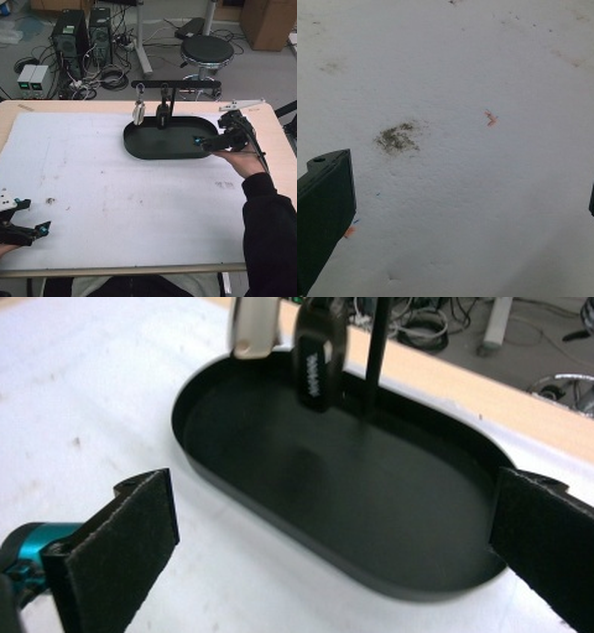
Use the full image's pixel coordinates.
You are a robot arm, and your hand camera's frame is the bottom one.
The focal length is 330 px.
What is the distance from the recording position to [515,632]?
0.672ft

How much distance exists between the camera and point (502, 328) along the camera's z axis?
4.280 feet

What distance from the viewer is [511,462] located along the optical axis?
0.243 metres

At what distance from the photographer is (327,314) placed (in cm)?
22.3

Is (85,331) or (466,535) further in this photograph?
(85,331)

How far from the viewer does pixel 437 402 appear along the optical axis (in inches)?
12.80

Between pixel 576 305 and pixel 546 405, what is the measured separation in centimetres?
167.7

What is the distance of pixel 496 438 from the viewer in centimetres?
29.4

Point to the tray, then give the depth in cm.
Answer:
(398, 536), 24.2 cm

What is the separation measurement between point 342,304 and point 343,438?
0.368 ft

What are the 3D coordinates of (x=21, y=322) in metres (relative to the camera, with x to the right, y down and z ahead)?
(-0.364, -0.189, 0.433)

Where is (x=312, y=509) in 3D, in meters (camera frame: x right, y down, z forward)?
(0.012, 0.035, 0.257)

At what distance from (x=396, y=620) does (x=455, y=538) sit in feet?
0.247

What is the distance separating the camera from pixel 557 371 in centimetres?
125.0

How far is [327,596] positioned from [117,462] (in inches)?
8.43

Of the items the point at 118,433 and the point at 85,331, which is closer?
the point at 118,433

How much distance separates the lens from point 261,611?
0.217 metres

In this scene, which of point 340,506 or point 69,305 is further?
point 69,305
